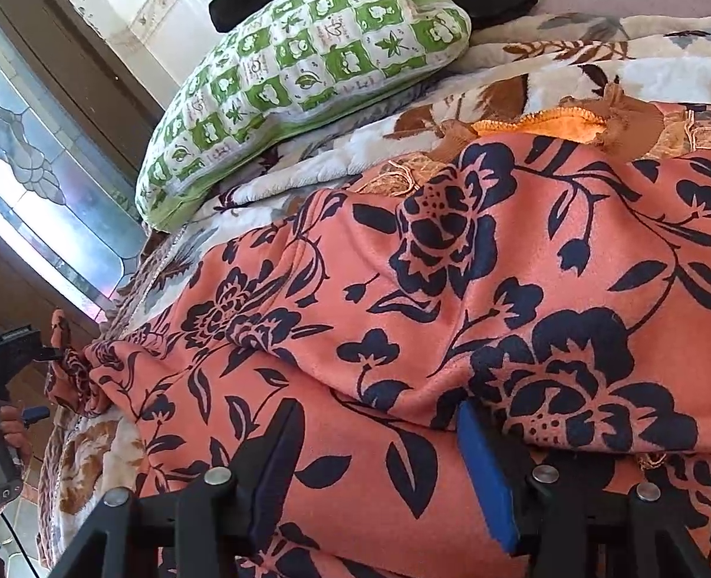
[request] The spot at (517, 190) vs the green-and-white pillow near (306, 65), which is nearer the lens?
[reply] The nearer to the camera, of the spot at (517, 190) and the green-and-white pillow near (306, 65), is the spot at (517, 190).
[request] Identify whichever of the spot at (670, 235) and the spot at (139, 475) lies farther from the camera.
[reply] Of the two, the spot at (670, 235) and the spot at (139, 475), the farther is the spot at (139, 475).
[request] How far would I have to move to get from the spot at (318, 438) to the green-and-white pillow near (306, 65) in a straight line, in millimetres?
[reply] The distance from the spot at (318, 438) to the green-and-white pillow near (306, 65) is 347 mm.
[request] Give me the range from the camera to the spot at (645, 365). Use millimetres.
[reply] The spot at (645, 365) sits 73 mm from the camera.
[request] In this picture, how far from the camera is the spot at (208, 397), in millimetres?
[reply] Looking through the camera, the spot at (208, 397) is about 176 mm away.
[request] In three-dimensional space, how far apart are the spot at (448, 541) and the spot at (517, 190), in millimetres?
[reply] A string stretched from the spot at (448, 541) to the spot at (517, 190) would measure 122 mm.
